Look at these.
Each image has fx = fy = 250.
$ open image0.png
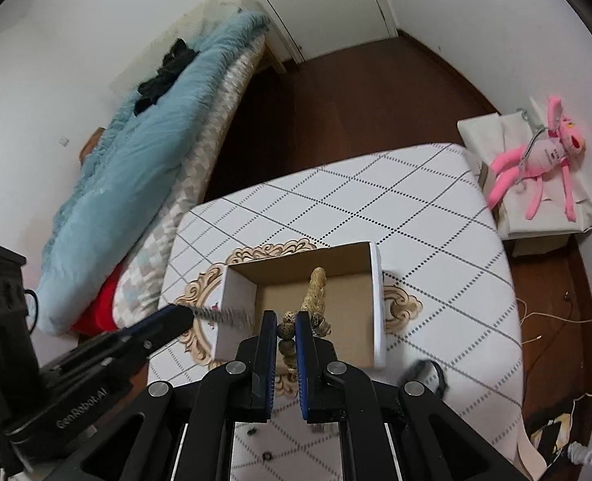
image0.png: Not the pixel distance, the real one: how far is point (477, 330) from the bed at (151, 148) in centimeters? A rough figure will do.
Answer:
71 cm
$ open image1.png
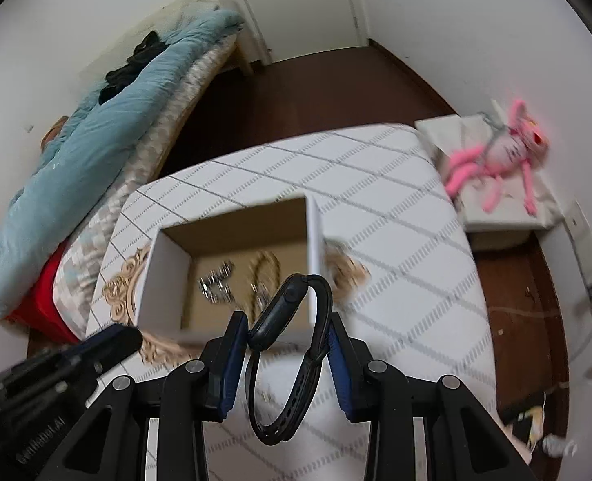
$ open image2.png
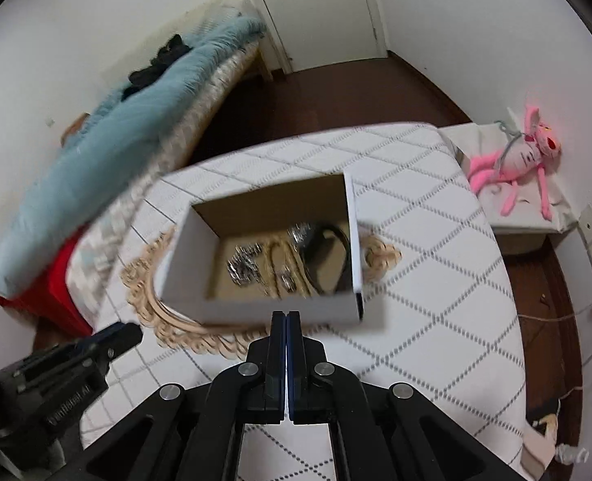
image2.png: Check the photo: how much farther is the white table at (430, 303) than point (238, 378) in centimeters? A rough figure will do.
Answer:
13 cm
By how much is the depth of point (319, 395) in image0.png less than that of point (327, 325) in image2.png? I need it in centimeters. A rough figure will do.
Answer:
15 cm
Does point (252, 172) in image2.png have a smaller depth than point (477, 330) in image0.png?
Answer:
No
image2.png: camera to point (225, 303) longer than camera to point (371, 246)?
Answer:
No
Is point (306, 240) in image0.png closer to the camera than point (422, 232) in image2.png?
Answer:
No
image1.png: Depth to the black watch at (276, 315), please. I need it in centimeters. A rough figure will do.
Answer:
10 cm
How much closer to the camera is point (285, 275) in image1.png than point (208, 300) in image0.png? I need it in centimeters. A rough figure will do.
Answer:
12 cm
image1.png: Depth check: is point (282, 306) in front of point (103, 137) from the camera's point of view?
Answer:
Yes
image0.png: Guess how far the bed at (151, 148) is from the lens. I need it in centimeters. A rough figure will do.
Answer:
53 cm
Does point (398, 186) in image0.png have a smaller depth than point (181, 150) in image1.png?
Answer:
Yes
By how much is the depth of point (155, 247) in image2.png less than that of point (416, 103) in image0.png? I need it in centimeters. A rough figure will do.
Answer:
65 cm
